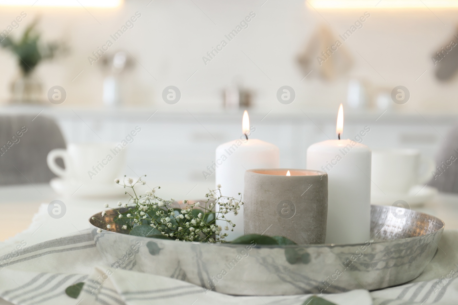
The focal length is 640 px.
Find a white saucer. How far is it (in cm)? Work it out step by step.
Location: (85, 189)
Opposite edges: (50, 185), (123, 192)
Size in the image = sqrt((123 - 50)^2 + (192 - 185)^2) = 73 px
Physical size: about 11.9 cm
Distance = focal length * physical size / size in the image = 640 * 11.9 / 73 = 104.3 cm
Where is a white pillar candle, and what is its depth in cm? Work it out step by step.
Location: (345, 186)
Opposite edges: (341, 104), (353, 243)
Size in the image = sqrt((353 - 341)^2 + (243 - 104)^2) = 140 px
Physical size: about 14.4 cm
Distance = focal length * physical size / size in the image = 640 * 14.4 / 140 = 65.8 cm
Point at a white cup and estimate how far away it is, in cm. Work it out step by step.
Location: (89, 163)
Opposite edges: (47, 163), (124, 161)
Size in the image = sqrt((124 - 47)^2 + (163 - 161)^2) = 77 px
Physical size: about 12.9 cm
Distance = focal length * physical size / size in the image = 640 * 12.9 / 77 = 107.2 cm
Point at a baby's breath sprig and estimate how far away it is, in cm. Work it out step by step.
Location: (174, 216)
Opposite edges: (106, 206), (235, 224)
Size in the image = sqrt((235 - 106)^2 + (224 - 206)^2) = 130 px
Physical size: about 13.4 cm
Distance = focal length * physical size / size in the image = 640 * 13.4 / 130 = 66.0 cm
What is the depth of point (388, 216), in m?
0.77
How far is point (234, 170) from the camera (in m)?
0.69
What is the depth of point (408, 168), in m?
0.98
